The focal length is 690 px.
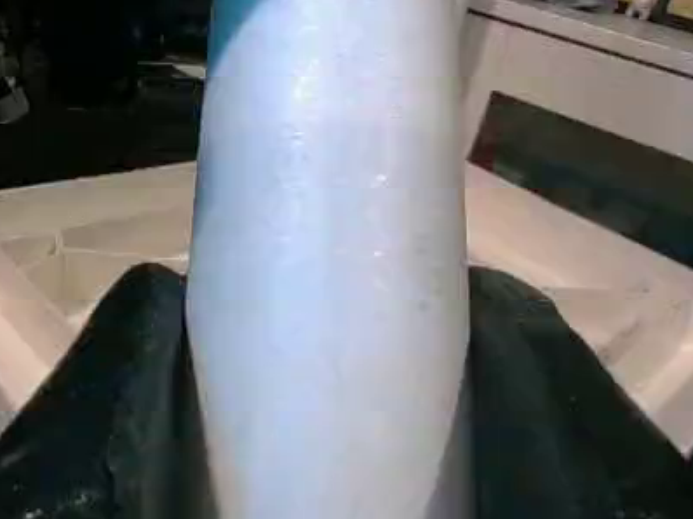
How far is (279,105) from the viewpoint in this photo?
9.4 centimetres

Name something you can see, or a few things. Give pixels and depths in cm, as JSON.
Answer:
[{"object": "tube", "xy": [333, 262], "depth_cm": 8.6}]

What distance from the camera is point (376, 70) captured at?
0.316ft

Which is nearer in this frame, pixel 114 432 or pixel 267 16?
pixel 114 432

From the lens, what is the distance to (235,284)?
3.46 inches

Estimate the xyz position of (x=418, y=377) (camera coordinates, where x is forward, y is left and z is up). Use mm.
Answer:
(86, -9, -14)

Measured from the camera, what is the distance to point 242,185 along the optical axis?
93 mm

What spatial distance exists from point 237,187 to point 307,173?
0.010 m

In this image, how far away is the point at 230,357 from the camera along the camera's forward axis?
0.279 ft

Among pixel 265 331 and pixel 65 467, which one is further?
pixel 265 331

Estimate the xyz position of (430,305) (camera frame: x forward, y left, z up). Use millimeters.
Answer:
(90, -11, -6)

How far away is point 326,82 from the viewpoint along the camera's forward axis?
0.309 ft

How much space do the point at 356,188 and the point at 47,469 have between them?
5.0cm

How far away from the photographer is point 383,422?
0.082m

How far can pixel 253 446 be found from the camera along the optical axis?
0.081m

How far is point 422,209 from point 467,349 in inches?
0.76
